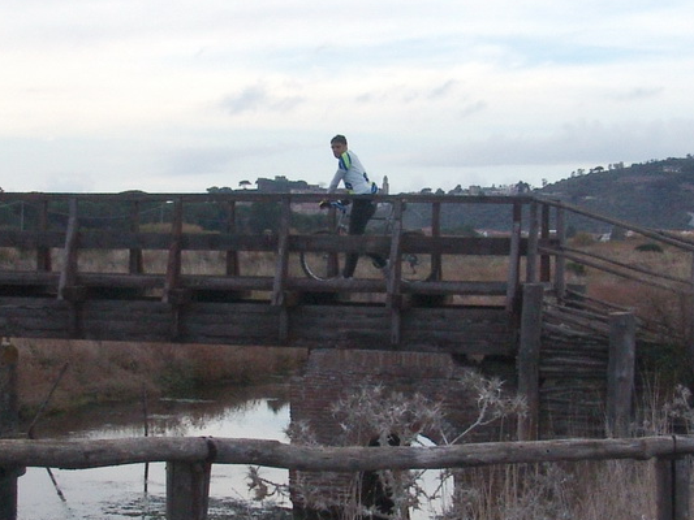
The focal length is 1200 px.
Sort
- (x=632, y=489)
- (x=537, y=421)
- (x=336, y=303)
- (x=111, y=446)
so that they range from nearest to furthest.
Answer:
(x=111, y=446), (x=632, y=489), (x=537, y=421), (x=336, y=303)

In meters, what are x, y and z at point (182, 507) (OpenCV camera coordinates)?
(-0.65, 0.98, 4.76)

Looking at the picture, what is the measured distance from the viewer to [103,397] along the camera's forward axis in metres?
28.4

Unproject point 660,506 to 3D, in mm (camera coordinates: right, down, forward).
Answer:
(1433, 1127, 5501)

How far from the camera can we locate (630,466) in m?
8.19

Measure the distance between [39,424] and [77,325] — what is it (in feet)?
38.3

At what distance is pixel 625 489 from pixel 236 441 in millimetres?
3452

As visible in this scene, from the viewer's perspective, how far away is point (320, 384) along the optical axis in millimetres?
13437

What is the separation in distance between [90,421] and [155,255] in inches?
648

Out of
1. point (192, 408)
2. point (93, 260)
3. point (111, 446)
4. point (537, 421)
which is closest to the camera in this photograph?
point (111, 446)

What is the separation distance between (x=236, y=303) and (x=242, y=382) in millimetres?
17625

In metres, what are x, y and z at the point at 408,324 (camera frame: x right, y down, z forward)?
(0.65, 0.69, 12.80)

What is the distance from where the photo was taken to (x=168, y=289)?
1323 centimetres

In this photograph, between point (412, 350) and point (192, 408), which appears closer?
point (412, 350)

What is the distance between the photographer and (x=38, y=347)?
29.8 m

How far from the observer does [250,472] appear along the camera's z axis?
522cm

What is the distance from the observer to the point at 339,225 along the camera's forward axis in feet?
45.1

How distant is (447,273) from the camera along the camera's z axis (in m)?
37.9

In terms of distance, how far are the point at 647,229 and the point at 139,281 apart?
18.3 feet

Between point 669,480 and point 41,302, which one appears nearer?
point 669,480

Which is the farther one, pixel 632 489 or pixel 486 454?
pixel 632 489

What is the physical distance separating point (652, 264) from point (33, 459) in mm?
30553

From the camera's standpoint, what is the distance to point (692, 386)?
1164 cm
